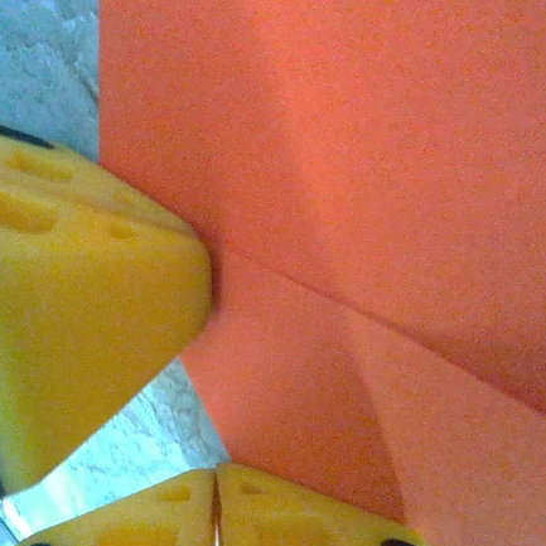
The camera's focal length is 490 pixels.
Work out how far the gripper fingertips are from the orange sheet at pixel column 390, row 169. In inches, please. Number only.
2.6
